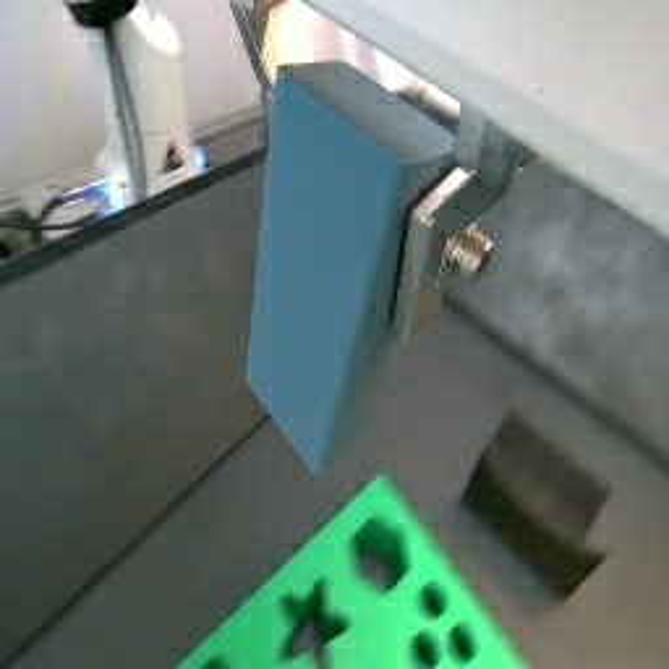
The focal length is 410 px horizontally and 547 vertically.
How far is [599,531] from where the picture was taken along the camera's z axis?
0.450 meters

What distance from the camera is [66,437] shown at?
363 mm

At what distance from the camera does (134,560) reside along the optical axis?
38.7 centimetres

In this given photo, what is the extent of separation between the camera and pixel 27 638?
1.116 feet

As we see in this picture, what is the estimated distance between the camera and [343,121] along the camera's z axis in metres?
0.110

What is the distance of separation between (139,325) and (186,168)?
0.889 feet

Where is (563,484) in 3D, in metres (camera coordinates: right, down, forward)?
(0.266, 0.125, 0.457)

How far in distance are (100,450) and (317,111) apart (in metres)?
0.361

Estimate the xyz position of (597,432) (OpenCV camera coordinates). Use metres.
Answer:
(0.354, 0.093, 0.530)

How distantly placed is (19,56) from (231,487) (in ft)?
2.231

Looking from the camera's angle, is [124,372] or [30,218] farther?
[30,218]

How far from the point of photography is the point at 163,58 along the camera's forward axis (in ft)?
1.691

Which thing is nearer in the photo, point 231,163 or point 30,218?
point 231,163

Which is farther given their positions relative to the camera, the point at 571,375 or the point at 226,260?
the point at 571,375

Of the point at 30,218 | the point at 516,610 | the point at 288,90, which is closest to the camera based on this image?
the point at 288,90

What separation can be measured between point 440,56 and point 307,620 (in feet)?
1.202

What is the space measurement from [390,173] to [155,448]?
1.231 ft

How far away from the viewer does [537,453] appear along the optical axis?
47.1cm

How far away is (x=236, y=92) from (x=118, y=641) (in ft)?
2.990

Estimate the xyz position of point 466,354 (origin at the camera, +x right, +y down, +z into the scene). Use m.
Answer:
(0.201, 0.018, 0.588)

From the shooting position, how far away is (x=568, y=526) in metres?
0.442

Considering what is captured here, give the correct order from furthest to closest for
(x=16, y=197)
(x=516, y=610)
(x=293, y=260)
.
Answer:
(x=16, y=197), (x=516, y=610), (x=293, y=260)

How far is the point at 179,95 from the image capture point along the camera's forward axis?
0.558 m
